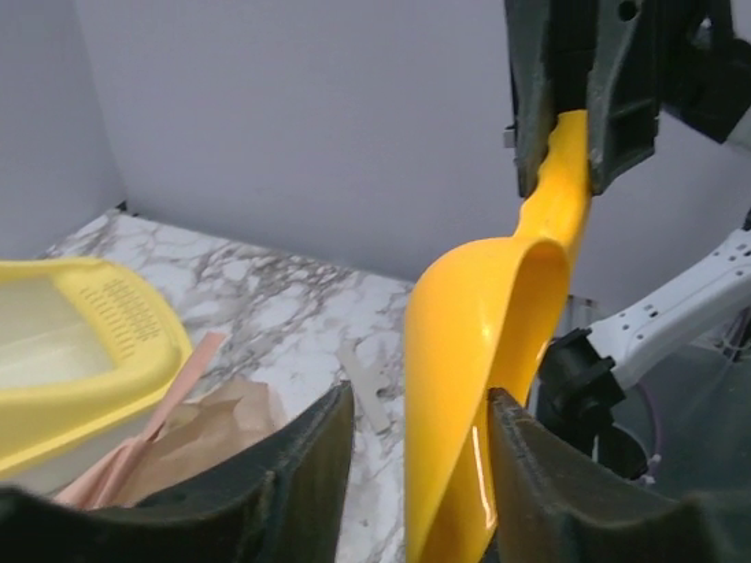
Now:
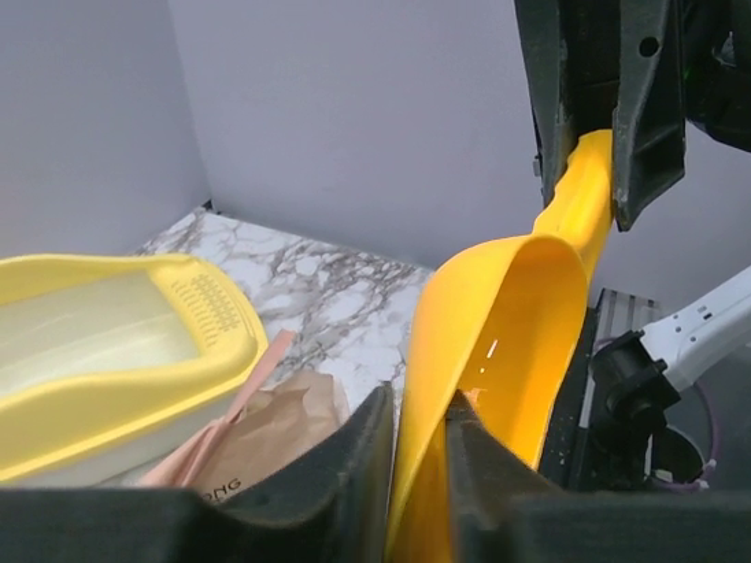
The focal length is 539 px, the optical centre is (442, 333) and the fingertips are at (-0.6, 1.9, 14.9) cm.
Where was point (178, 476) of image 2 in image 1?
[87, 502]
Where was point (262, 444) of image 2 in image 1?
[188, 463]
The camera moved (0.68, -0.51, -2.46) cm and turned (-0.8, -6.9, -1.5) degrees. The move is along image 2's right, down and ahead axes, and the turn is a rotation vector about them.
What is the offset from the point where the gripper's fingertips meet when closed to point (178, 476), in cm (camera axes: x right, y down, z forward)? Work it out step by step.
Match in image 1: (87, 502)
Lens distortion: too large to triangulate
Depth by eye: about 25.8 cm
Right of the camera: about -12.8 cm
Down from the camera: about 6.9 cm
Offset = (right, down, depth) - fingertips = (-12.8, 6.9, 25.8) - (-0.6, 1.9, 14.9) = (-12.2, 5.0, 10.9) cm
Would closing now pinch that exact spot? no
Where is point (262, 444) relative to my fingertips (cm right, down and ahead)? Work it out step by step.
Match in image 1: (188, 463)
Lens distortion: small
Corrected for the turn = (188, 463) rotated by (0.8, 6.9, 1.5) degrees = (261, 444)
Shift in x = 261 - 262 = -1 px, too small to triangulate
Depth by eye: about 31.5 cm
Right of the camera = (x - centre x) * depth / focal length = (262 - 442) * 31.5 / 539 = -10.5 cm
Down from the camera = (y - centre y) * depth / focal length = (444 - 333) * 31.5 / 539 = 6.5 cm
Offset = (right, down, depth) - fingertips = (-10.5, 6.5, 31.5) - (-0.6, 1.9, 14.9) = (-9.9, 4.6, 16.6) cm
Would closing now pinch that exact spot? no
